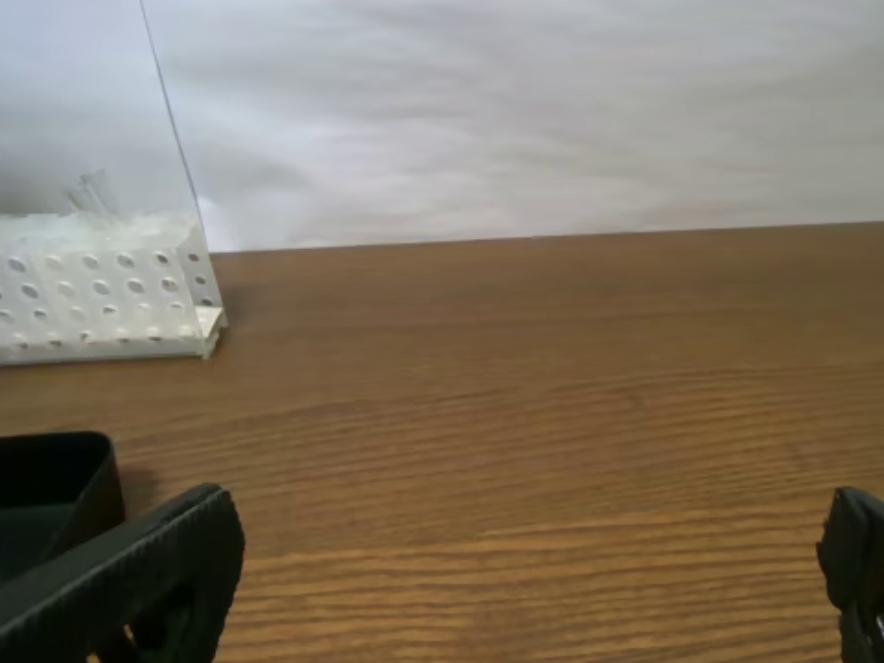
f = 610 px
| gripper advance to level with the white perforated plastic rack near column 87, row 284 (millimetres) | 298 |
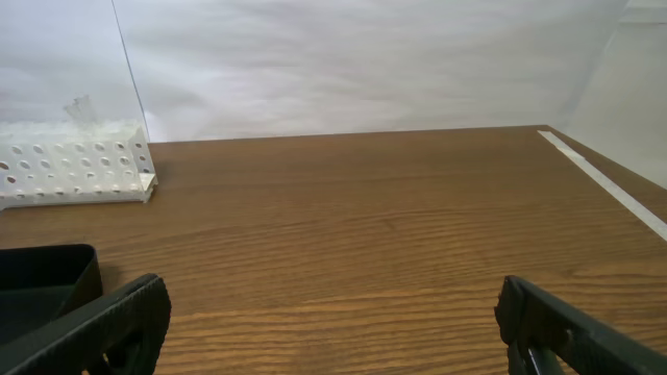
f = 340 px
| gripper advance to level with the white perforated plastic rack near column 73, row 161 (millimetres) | 296 |
